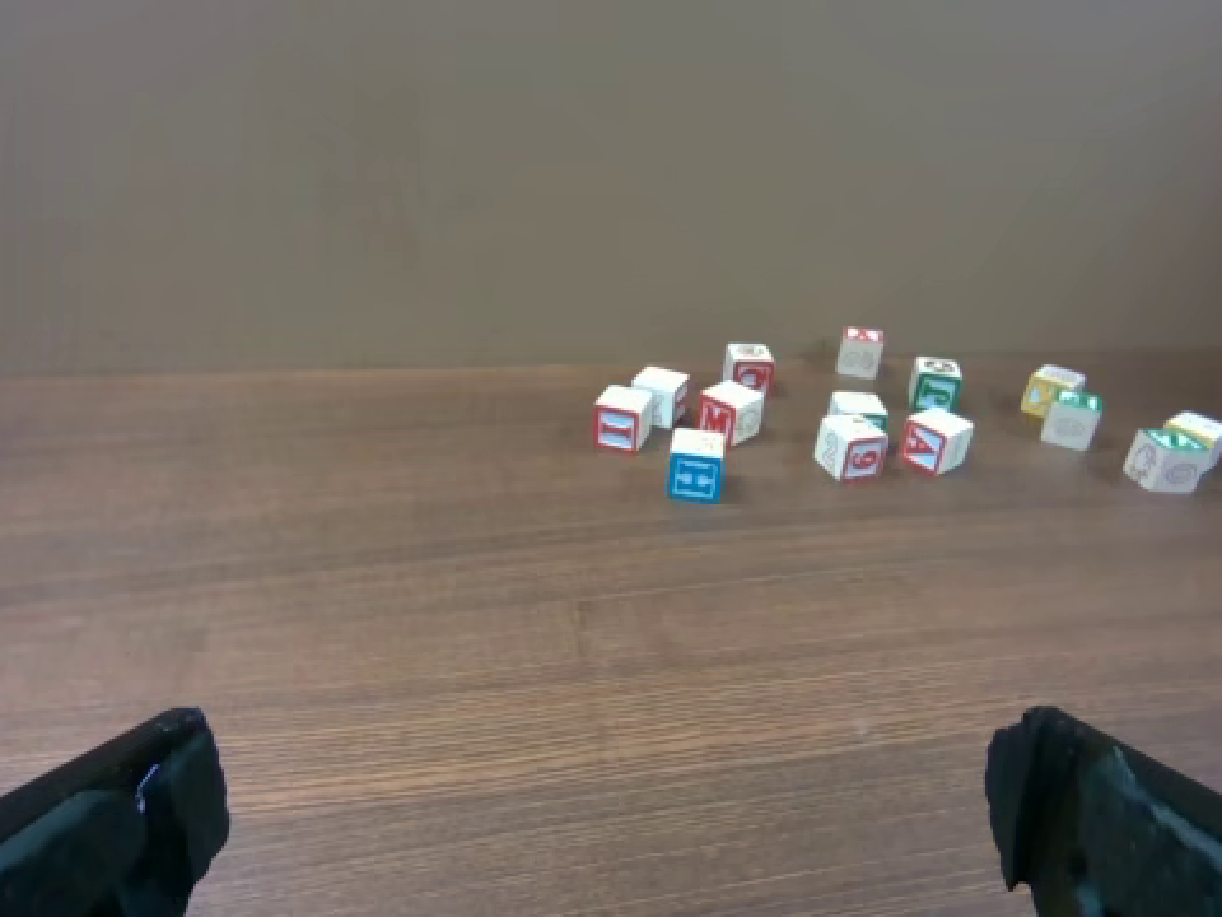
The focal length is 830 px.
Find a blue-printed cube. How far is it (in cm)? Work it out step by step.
Location: (696, 444)
Edge pixels: (697, 431), (697, 500)
Apparent size = 500 − 431 = 69 px
True size ≈ 3.9 cm
Depth = focal length × true size / apparent size = 830 × 3.9 / 69 = 46.9 cm
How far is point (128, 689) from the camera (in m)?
0.33
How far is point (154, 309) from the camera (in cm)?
55.4
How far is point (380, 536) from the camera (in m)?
0.43
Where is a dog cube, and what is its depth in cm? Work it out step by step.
Location: (938, 431)
Edge pixels: (924, 473), (945, 410)
Apparent size = √((945 − 924)² + (473 − 410)²) = 66 px
True size ≈ 4.1 cm
Depth = focal length × true size / apparent size = 830 × 4.1 / 66 = 51.6 cm
